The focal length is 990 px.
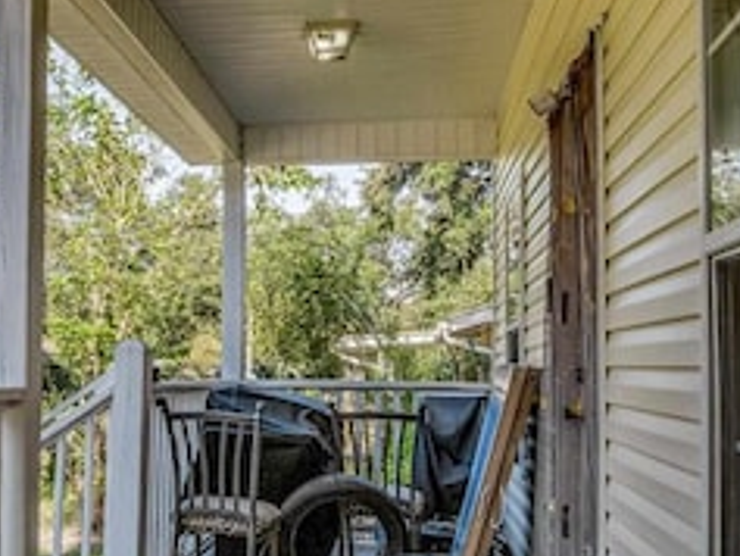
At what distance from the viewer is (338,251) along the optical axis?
16.4 metres

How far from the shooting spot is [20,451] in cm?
279

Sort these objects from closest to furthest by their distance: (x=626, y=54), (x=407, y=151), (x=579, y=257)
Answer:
(x=626, y=54)
(x=579, y=257)
(x=407, y=151)

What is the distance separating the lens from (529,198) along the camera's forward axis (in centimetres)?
561

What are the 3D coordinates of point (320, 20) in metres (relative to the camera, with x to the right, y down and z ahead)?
(-0.25, -1.15, 4.68)

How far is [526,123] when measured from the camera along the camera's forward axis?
5.49 meters

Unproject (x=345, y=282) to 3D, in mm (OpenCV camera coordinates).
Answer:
(-438, 106, 15425)

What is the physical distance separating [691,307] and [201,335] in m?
13.0

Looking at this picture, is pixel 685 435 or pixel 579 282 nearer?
pixel 685 435

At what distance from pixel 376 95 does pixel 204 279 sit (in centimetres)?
890

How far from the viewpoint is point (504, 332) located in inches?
262

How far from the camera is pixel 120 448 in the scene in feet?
13.0

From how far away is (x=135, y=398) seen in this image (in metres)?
4.00

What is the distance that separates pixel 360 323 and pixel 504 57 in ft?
34.4

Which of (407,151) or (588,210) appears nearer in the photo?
(588,210)

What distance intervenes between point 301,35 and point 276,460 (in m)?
2.10

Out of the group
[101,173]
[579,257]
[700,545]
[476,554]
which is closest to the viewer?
[700,545]

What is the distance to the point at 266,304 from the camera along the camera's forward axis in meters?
15.0

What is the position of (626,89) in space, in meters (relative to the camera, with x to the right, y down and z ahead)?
(0.65, -0.48, 2.88)

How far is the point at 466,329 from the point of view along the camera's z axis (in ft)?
35.1

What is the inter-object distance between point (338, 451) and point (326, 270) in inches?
378

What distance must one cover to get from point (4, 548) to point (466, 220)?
1759cm
